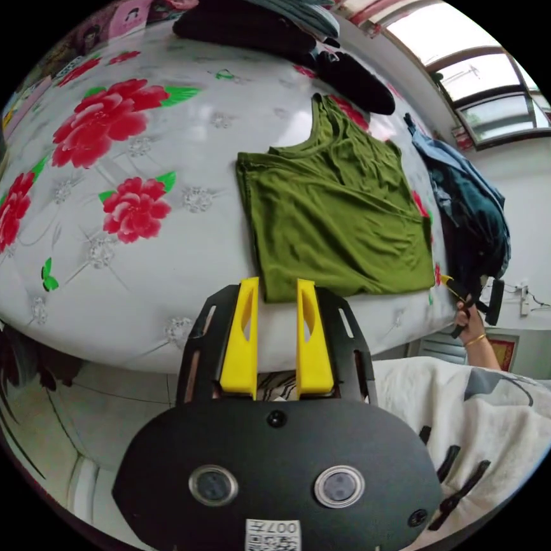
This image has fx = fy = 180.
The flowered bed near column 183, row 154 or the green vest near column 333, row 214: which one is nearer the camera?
the flowered bed
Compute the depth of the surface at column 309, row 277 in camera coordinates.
0.229 metres
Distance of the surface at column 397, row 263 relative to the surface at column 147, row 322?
0.419 metres
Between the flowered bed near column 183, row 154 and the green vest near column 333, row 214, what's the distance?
0.219 metres
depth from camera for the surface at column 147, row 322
0.144 metres
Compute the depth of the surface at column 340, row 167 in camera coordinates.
0.271 metres
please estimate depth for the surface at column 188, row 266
0.167 metres
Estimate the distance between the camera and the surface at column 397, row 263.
0.316 metres
